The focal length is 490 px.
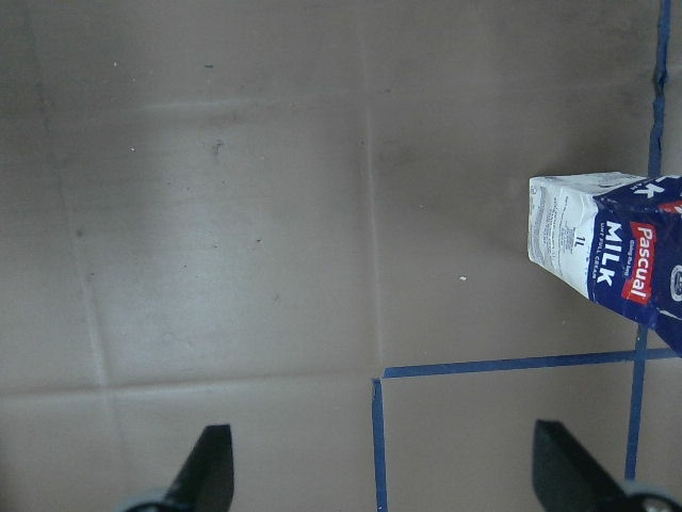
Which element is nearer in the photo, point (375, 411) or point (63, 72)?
point (63, 72)

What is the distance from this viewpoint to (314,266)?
0.418m

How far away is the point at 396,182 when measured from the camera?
404mm

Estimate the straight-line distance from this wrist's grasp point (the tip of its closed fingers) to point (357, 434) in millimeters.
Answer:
314

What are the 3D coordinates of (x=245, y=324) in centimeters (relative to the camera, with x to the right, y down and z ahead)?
(-8.9, 6.3, 42.9)

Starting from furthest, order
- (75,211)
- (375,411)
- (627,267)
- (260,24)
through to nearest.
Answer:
(375,411) > (75,211) > (260,24) > (627,267)

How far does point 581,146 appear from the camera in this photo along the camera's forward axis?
0.399m

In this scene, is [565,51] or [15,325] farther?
[15,325]

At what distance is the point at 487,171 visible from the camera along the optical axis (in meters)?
0.402

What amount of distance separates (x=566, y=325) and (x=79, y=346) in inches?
16.86

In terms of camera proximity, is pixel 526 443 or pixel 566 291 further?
pixel 526 443

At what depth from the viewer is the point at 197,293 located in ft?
1.386

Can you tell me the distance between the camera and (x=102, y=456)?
0.456 meters

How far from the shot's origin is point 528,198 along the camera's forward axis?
0.408m

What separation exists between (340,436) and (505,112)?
0.317m

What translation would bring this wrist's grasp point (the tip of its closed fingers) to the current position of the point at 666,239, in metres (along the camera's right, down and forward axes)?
(0.152, -0.067, 0.091)

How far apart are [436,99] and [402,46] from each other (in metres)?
0.048

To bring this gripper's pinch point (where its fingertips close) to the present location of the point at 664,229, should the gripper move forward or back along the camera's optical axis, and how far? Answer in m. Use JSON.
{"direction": "forward", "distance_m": 0.090}

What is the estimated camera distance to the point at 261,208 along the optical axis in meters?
0.407

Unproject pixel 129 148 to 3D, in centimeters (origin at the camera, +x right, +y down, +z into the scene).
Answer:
(-17.5, -8.3, 39.4)

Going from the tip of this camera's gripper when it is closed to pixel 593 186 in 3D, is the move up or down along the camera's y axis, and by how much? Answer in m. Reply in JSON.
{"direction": "up", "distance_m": 0.105}

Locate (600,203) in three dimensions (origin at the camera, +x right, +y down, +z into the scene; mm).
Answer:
(153, -30, 297)

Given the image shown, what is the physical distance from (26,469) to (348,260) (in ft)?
1.191

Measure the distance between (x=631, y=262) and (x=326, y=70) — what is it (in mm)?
253

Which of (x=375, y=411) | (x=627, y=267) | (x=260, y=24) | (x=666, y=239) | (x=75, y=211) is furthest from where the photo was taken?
(x=375, y=411)

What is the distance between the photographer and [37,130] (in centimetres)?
38.9

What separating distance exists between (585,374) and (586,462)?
36.6cm
